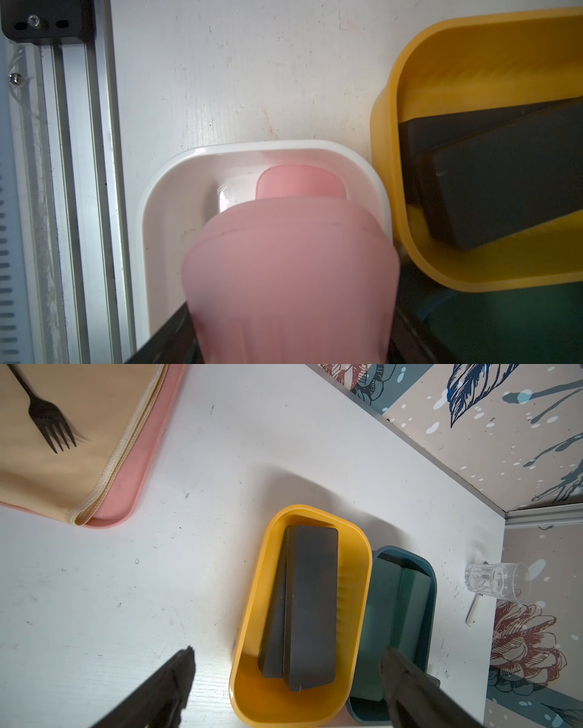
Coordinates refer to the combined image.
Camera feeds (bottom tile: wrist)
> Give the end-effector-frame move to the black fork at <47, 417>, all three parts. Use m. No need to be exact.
0.24 to the left, 0.10 up and 0.17 forward
